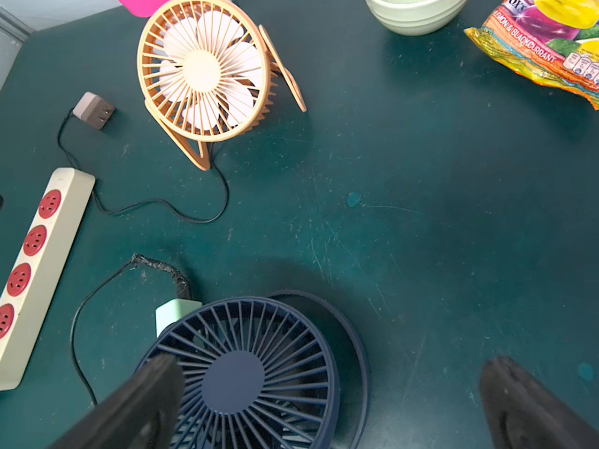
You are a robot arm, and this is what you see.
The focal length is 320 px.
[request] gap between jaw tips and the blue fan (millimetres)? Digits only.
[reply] 119
